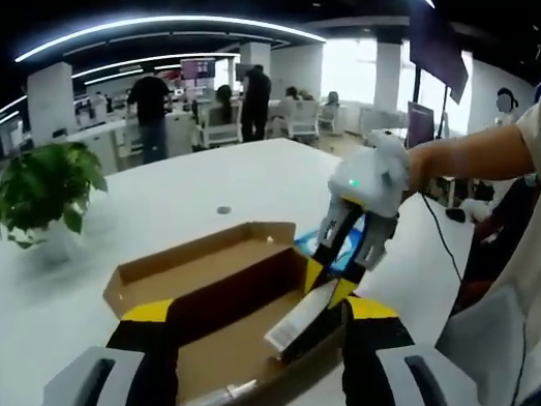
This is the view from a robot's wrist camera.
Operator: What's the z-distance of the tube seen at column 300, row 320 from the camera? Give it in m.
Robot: 0.23 m
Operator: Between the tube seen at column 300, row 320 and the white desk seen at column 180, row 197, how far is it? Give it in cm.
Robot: 57 cm
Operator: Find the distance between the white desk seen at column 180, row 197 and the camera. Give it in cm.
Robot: 67 cm
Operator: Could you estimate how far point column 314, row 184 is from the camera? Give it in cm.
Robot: 77 cm
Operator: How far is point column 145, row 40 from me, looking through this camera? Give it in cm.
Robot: 351 cm
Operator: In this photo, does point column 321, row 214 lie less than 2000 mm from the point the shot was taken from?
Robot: Yep
